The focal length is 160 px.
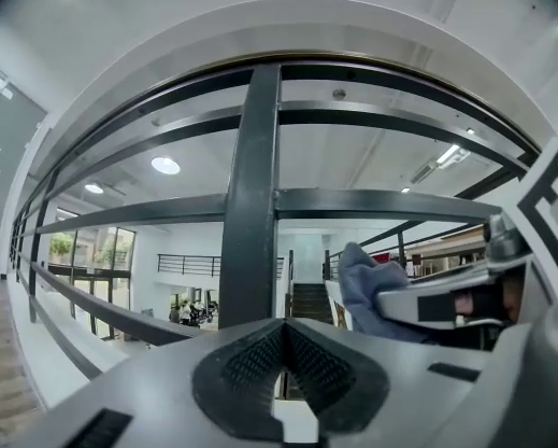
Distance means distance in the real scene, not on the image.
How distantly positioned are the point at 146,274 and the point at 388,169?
34.566ft

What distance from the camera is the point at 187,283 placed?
6.464 m

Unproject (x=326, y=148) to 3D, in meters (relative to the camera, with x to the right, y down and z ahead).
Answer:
(1.273, -2.092, 4.187)

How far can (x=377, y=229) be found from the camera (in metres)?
6.159

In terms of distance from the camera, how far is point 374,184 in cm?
531.8

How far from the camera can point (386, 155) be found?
150.39 inches

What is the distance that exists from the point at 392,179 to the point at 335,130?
2.857 meters

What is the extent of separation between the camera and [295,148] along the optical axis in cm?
429.3

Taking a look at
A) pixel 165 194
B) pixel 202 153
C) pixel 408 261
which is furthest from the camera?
pixel 165 194

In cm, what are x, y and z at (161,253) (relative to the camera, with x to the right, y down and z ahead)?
(-591.3, 138.8, 713.9)

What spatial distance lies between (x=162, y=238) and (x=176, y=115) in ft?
21.492

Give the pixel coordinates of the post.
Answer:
(253, 208)

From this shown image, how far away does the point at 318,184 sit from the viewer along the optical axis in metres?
6.066

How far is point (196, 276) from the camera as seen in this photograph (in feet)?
21.530

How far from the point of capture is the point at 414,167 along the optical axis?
397.7cm

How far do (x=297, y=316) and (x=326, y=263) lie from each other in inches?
93.81

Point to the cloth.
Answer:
(374, 288)

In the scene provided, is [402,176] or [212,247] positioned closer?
[402,176]

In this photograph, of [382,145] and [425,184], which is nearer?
[382,145]
